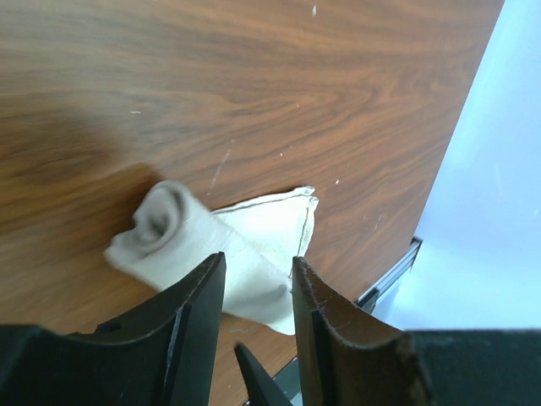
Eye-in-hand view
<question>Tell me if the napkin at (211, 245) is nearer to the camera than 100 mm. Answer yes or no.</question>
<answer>no</answer>
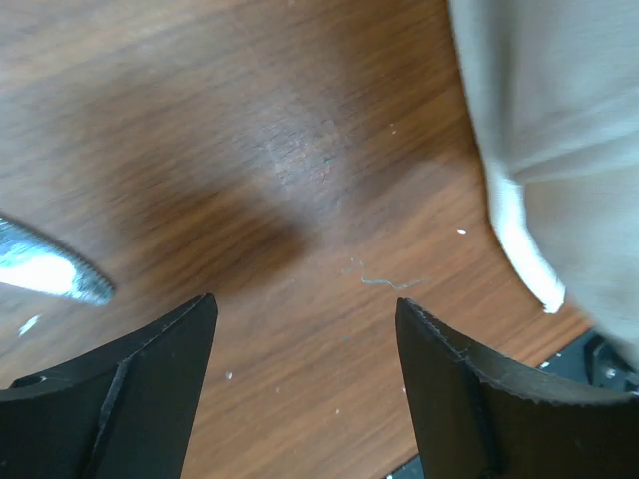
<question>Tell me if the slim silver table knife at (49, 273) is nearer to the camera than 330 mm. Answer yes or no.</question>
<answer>yes</answer>
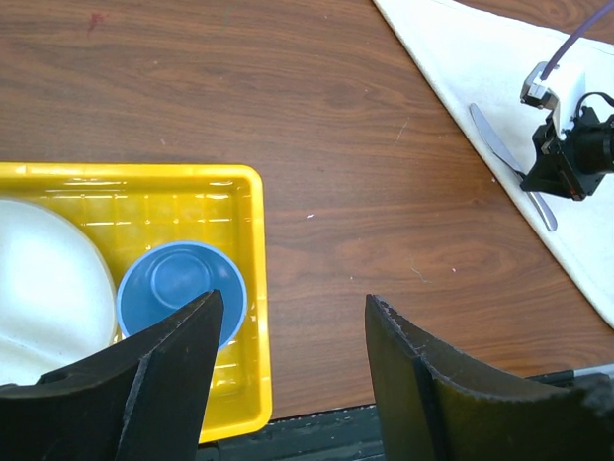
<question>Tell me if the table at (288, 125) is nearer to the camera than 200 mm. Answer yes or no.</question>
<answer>no</answer>
